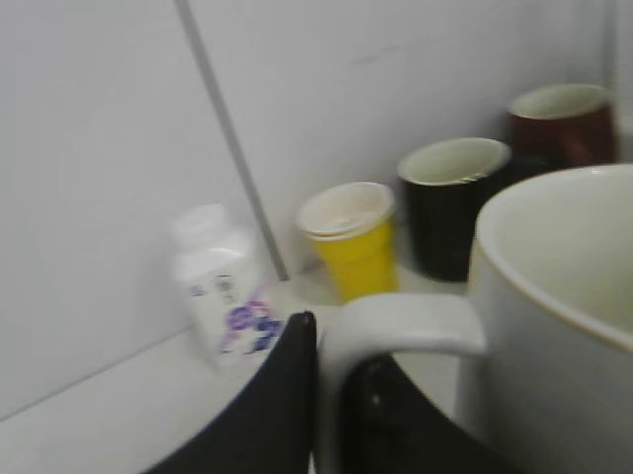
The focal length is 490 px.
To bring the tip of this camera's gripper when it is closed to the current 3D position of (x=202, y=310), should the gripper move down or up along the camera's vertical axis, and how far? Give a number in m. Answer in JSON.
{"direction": "down", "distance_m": 0.030}

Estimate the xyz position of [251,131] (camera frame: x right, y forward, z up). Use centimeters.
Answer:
(-5.4, 40.7, 7.4)

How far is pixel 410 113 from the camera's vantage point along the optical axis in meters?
0.457

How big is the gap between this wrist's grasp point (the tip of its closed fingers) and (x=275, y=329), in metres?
0.248

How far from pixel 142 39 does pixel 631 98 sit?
50.4 centimetres

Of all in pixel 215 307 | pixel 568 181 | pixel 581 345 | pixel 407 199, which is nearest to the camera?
pixel 581 345

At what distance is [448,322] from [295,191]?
0.361m

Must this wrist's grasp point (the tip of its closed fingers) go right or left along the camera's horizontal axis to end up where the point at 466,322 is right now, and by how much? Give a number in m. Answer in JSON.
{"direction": "right", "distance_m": 0.024}

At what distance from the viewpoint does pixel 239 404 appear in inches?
3.13

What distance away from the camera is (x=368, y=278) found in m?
0.373

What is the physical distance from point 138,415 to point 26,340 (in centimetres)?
11.5

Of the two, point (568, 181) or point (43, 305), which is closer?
point (568, 181)

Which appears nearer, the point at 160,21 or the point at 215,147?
the point at 160,21

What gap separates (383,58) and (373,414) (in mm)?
395

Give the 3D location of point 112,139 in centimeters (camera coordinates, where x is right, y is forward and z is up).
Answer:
(-15.3, 36.7, 6.1)

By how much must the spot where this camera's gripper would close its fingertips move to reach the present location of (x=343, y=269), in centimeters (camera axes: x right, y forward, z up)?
(1.8, 24.8, -0.5)

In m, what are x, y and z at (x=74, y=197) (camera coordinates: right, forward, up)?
(-0.183, 0.370, 0.018)

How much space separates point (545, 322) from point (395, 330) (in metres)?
0.024

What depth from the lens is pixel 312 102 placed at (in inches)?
16.42

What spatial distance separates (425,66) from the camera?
446 millimetres

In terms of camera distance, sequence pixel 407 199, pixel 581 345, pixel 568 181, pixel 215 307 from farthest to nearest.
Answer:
1. pixel 407 199
2. pixel 215 307
3. pixel 568 181
4. pixel 581 345

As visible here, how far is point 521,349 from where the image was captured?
75mm

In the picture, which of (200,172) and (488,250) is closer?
(488,250)

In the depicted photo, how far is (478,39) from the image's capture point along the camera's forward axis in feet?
1.495

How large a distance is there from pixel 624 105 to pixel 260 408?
23.53 inches

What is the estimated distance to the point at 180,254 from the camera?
1.111ft

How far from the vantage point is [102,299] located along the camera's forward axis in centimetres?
40.3
